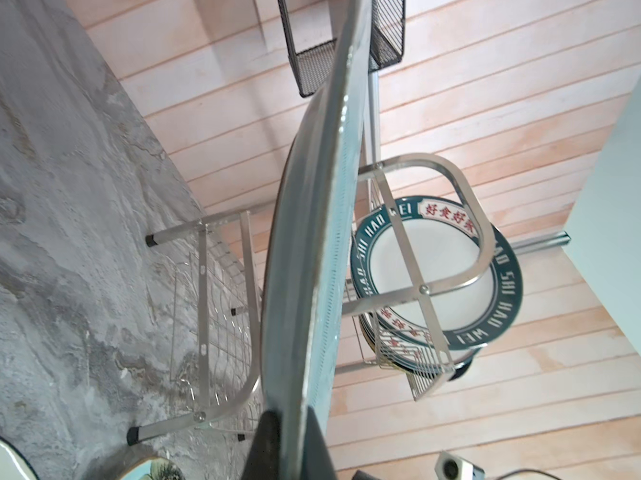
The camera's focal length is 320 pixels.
Q1. How far away from the viewer does point column 42, row 413 sit? I need it in centimeters.
A1. 23 centimetres.

Q2. At what distance from the camera does point column 301, row 443 appear? I need it in centimeters.
A2. 7 centimetres.

Q3. Can you tell how far point column 630, row 286 is from the camera? I need it in centimeters.
A3. 84 centimetres.

